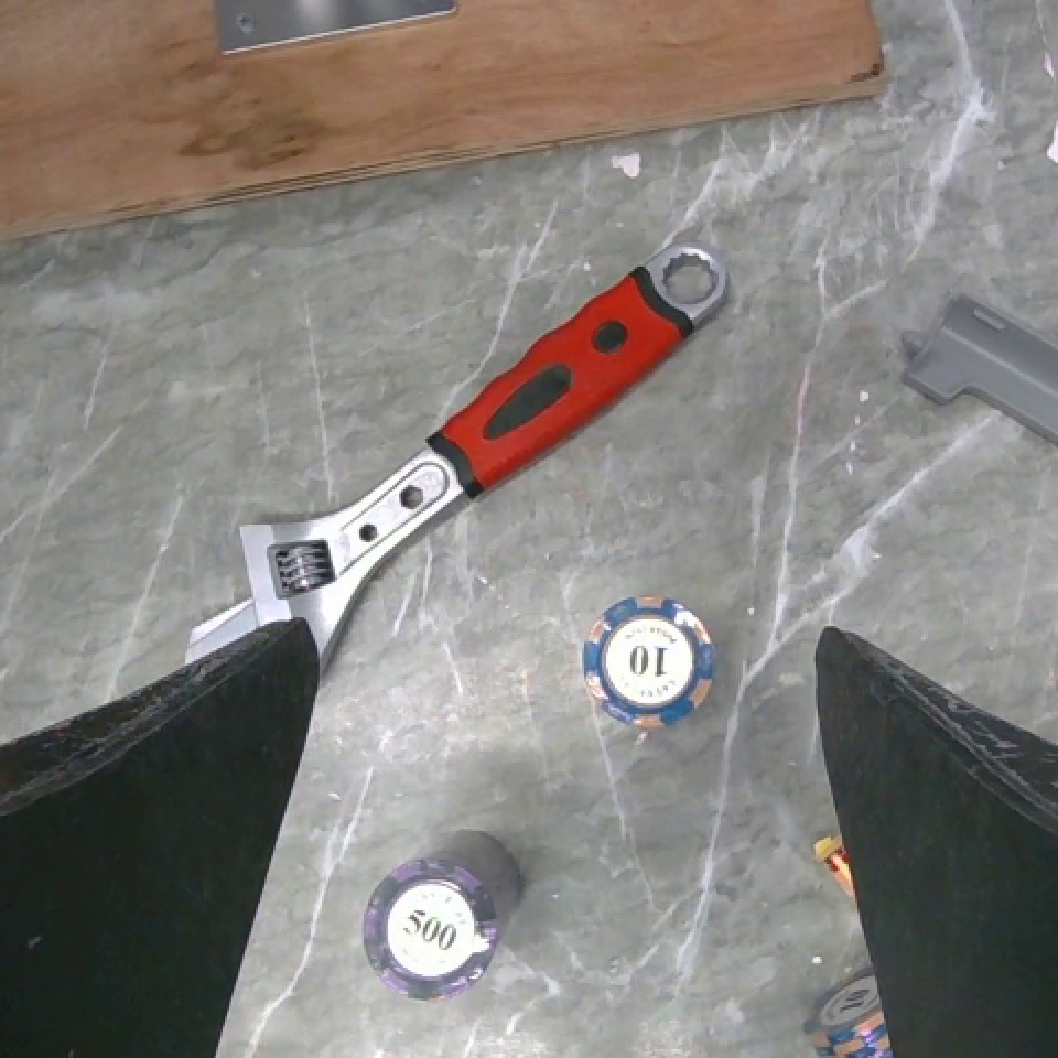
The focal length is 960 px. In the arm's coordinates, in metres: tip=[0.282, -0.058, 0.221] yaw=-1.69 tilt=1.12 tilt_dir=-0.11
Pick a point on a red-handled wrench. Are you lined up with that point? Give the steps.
Red-handled wrench: pixel (516, 430)
Where the gripper would land, going straight down: (593, 710)
Gap right in the image ≈ -0.029 m
Gap up in the image ≈ 0.102 m
Image right, in the arm's axes = (cos(yaw), sin(yaw)) = (cos(-1.69), sin(-1.69)) = (-0.119, -0.993)
Image up, in the arm's axes = (-sin(yaw), cos(yaw)) = (0.993, -0.119)
Move = gap right · image right + gap up · image up = -0.029 · (-0.119, -0.993) + 0.102 · (0.993, -0.119) = (0.105, 0.017) m
Goal = tip + move = (0.282, -0.058) + (0.105, 0.017) = (0.387, -0.041) m
Distance to move = √(0.105² + 0.017²) = 0.106 m
Lined up (within 0.02 m)? 0.106 ≥ 0.02, so no
